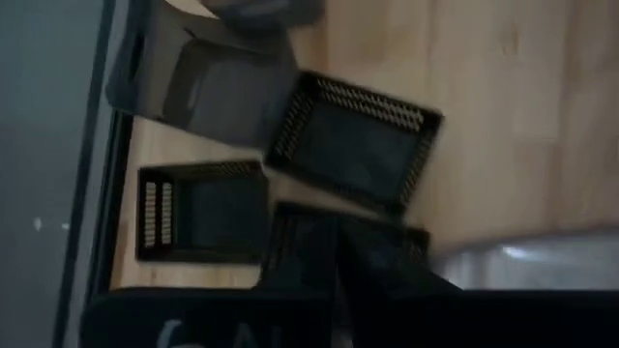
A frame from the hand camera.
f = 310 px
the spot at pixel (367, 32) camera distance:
36.8 cm
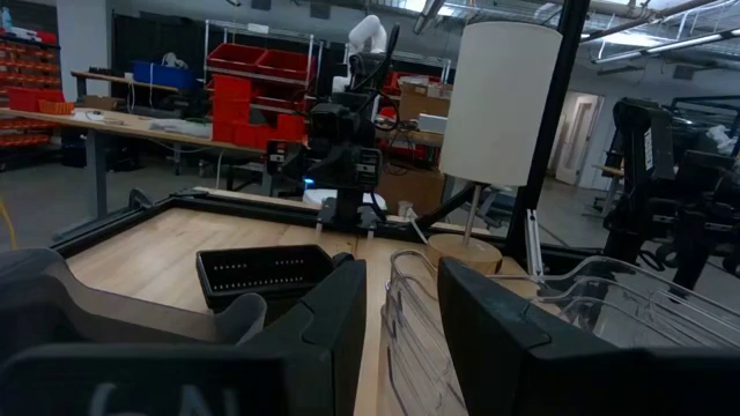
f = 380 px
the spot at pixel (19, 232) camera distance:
227.9 cm
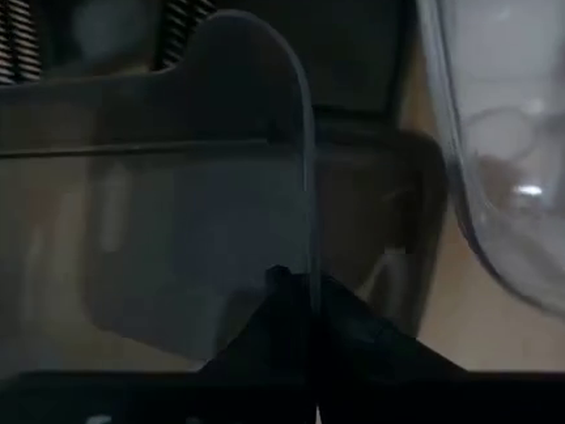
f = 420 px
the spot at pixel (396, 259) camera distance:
27.0 cm
